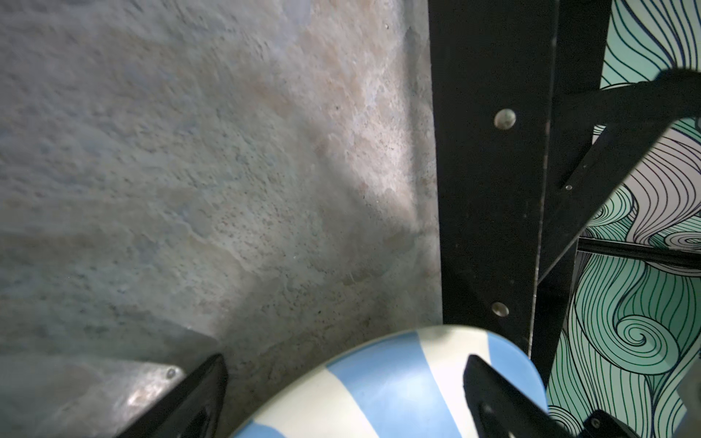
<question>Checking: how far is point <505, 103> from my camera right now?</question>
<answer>Around 10.4 centimetres.</answer>
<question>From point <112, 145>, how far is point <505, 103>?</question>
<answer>Around 13.9 centimetres.</answer>
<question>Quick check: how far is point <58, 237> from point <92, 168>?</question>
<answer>Around 1.8 centimetres.</answer>
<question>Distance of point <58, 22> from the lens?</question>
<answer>Around 5.8 centimetres.</answer>
